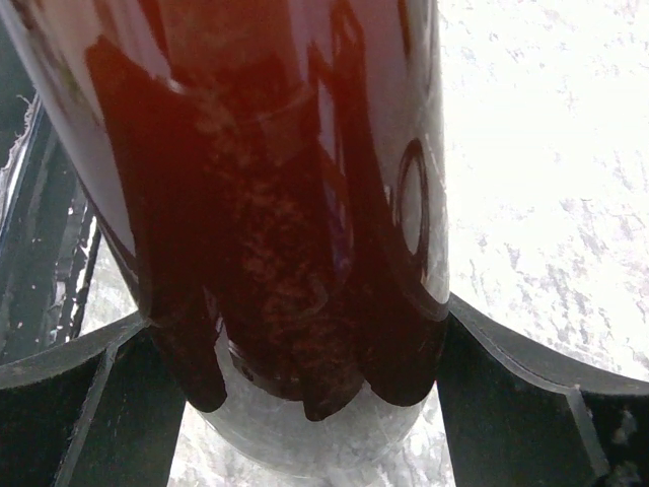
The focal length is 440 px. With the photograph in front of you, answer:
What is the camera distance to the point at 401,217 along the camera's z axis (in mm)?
76

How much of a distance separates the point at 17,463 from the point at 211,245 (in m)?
0.041

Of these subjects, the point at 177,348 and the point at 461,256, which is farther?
the point at 461,256

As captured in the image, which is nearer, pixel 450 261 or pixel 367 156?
pixel 367 156

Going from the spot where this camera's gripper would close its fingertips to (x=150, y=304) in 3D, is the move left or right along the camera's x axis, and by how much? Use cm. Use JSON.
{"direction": "left", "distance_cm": 2.8}

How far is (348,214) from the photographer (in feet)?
0.225

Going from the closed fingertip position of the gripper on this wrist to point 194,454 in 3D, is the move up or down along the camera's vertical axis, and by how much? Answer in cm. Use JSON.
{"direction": "down", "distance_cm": 10.0}

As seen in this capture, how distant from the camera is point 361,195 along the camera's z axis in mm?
68

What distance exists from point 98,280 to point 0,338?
0.067 metres

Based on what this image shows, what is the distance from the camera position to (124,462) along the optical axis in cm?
9.2

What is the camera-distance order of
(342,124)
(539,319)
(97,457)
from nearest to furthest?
(342,124) < (97,457) < (539,319)

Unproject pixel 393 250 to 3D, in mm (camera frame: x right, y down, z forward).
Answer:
(12, 1, 79)

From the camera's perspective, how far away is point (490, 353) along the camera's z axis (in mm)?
87

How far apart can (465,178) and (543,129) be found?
0.066 meters

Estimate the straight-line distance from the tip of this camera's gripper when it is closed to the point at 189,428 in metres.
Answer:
0.153

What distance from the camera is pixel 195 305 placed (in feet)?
0.243

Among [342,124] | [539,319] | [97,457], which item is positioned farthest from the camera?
[539,319]

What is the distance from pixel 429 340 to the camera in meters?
0.105

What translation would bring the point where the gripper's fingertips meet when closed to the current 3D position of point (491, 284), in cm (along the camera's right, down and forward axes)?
(10.5, 0.7, 11.6)

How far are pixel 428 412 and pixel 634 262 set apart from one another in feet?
0.513

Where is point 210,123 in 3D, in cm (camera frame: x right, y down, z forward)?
(-1.4, -1.5, 5.5)

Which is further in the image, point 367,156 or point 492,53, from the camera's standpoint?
point 492,53

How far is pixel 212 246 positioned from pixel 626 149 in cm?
31.6

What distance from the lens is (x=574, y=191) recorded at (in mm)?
280

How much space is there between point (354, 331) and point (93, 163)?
51 millimetres

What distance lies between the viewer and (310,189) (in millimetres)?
63

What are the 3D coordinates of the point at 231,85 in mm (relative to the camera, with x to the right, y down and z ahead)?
(-11, -19, 53)
